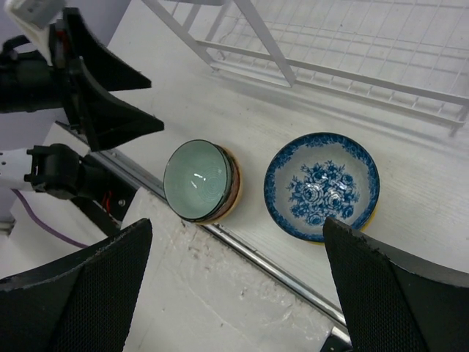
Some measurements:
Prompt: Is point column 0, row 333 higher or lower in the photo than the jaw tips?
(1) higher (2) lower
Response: (2)

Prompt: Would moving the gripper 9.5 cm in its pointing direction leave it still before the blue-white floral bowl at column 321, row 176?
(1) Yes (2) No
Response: (1)

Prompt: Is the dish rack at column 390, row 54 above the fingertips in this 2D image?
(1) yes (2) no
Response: (1)

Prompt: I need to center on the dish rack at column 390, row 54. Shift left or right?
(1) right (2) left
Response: (1)

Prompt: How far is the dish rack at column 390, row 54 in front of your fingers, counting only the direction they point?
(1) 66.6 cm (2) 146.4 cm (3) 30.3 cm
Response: (3)

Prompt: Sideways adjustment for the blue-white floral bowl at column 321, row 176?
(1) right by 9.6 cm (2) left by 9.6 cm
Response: (1)

